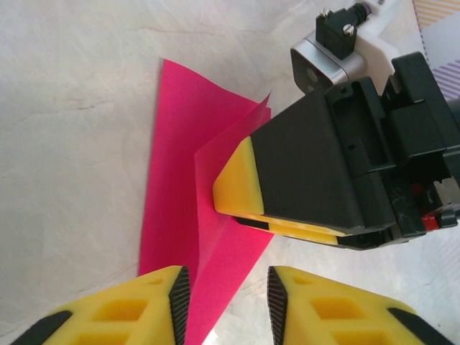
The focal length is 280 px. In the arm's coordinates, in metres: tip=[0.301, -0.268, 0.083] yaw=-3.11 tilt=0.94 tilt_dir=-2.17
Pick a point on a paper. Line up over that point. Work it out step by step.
Paper: pixel (184, 233)
Where the gripper would land: (147, 269)
Gap right in the picture ≈ 0.020 m
Gap up in the picture ≈ 0.018 m
Picture right, in the arm's axes = (cos(yaw), sin(yaw)) = (cos(-3.11), sin(-3.11)) = (-1.000, -0.032)
Picture up, in the arm's axes = (-sin(yaw), cos(yaw)) = (0.032, -1.000)
Move = gap right × picture right + gap up × picture up = 0.020 × (-1.000, -0.032) + 0.018 × (0.032, -1.000) = (-0.019, -0.019) m
Goal = tip + move = (0.301, -0.268) + (-0.019, -0.019) = (0.282, -0.287) m
Length of the move = √((-0.019)² + (-0.019)²) = 0.027 m
Already lined up (within 0.02 m)? 0.027 ≥ 0.02, so no
